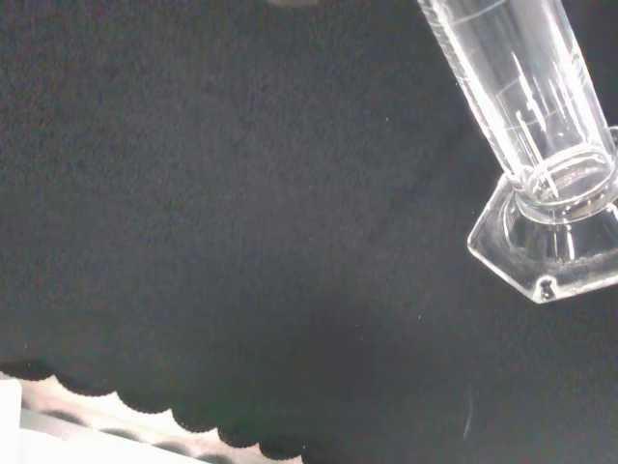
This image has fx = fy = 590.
Work out how far point x=479, y=395 is from point x=64, y=259. Use cm. Roughly is fine.
=> 28cm
Estimate the distance from the camera to point x=60, y=192. Use cm. Roughly is fine.
=> 30cm
Tell me the distance from the viewpoint to point x=267, y=249. Use cm. Roughly is fine.
=> 33cm
how far away is point x=348, y=196 from the camera in this shot
Use cm. Roughly is fine.
=> 32cm
For this image, determine the depth of point x=321, y=64. Use cm. Roughly is fine.
=> 28cm
Relative to the camera, is point x=64, y=259 farther off than point x=481, y=419?
=> no
camera to point x=479, y=395 distance pls
Use cm. Roughly is fine.
=> 41cm
